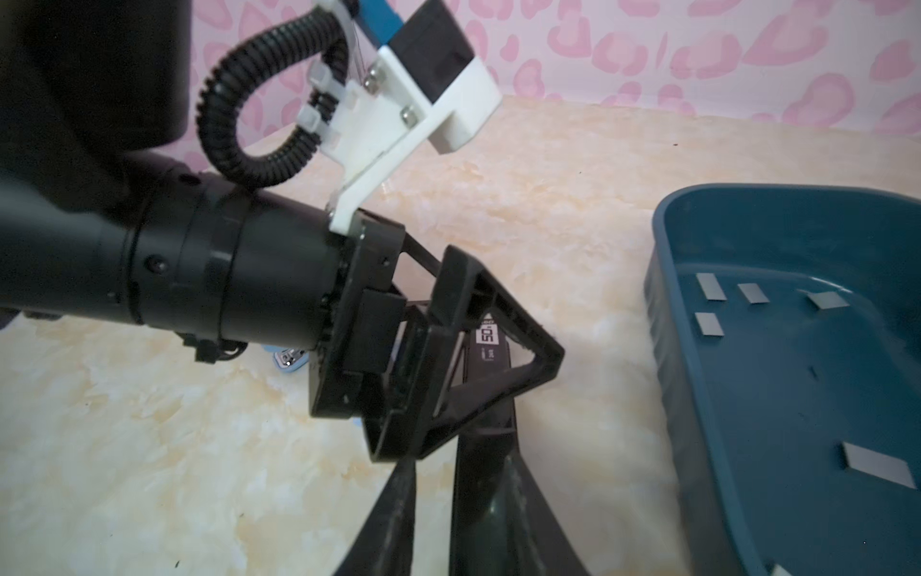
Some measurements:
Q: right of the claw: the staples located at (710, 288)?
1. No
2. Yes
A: 2
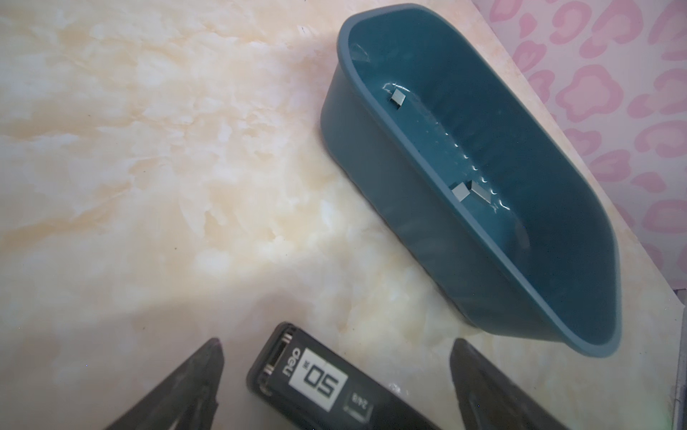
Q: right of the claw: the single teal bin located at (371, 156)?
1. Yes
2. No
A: 1
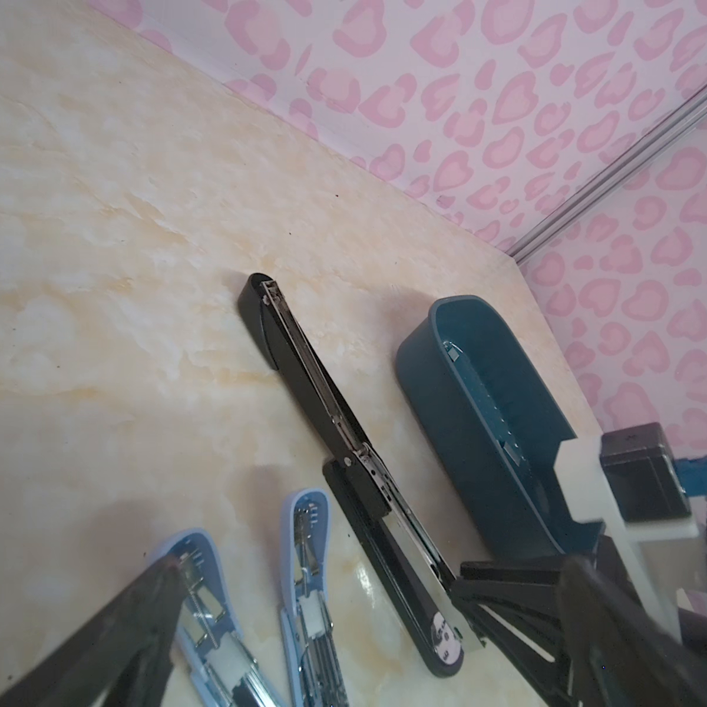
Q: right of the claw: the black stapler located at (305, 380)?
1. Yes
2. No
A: 2
